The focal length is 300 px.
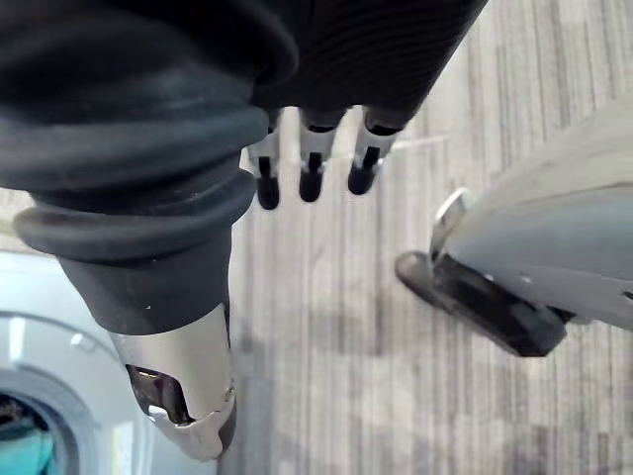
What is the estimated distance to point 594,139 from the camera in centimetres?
10.6

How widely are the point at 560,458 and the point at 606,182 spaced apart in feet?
1.754

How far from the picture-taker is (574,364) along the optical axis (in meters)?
0.430

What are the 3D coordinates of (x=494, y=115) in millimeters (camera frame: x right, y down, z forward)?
(310, -226, 501)

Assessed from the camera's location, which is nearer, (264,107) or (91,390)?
(264,107)

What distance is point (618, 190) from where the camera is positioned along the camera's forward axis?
3.53 inches

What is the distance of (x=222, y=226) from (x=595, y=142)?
0.435ft

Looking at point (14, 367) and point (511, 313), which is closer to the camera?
point (511, 313)

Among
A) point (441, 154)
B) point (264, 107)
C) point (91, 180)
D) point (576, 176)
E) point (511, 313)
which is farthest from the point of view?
point (441, 154)

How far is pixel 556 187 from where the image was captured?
11.3 centimetres

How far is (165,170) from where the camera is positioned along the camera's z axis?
42mm

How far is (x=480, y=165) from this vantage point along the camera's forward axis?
1.644ft

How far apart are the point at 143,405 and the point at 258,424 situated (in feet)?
2.205

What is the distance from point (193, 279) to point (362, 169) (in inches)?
4.15

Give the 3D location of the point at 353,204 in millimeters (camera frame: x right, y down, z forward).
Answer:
(88, -90, 596)

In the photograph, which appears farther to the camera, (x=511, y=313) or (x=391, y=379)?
(x=391, y=379)

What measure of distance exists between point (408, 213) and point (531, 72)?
11.58 inches

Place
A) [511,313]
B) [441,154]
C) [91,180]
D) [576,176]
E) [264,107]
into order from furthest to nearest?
1. [441,154]
2. [511,313]
3. [576,176]
4. [264,107]
5. [91,180]

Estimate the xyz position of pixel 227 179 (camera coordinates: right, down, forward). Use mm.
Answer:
(-14, -12, 52)

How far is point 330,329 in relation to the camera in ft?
1.939

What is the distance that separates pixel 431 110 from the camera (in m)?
0.547

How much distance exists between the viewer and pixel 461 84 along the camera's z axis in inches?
20.86

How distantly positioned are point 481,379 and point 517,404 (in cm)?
5.7
